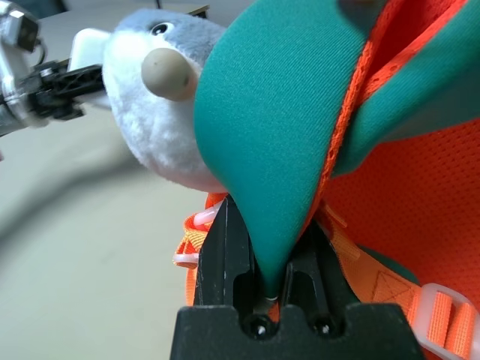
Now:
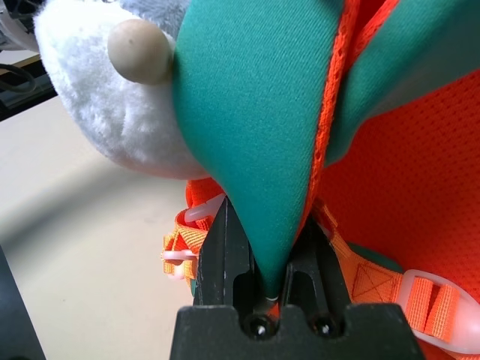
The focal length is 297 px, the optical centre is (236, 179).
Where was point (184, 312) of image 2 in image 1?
on the gripper
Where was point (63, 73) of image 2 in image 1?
moved
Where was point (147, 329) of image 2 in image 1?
out of view
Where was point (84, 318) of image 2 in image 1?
out of view
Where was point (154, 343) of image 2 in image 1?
out of view
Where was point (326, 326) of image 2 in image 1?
on the gripper
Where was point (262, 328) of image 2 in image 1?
on the gripper
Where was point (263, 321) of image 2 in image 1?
on the gripper
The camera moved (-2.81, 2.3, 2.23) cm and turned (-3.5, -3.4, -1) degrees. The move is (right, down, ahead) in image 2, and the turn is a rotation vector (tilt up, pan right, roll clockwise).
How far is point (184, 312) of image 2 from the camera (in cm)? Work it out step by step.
Match in image 1: it moves with the camera, so can't triangulate
Depth by eye: about 6.2 cm
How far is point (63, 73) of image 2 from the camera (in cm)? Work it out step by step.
Match in image 1: it moved, so can't triangulate
Depth by eye: about 9.6 cm
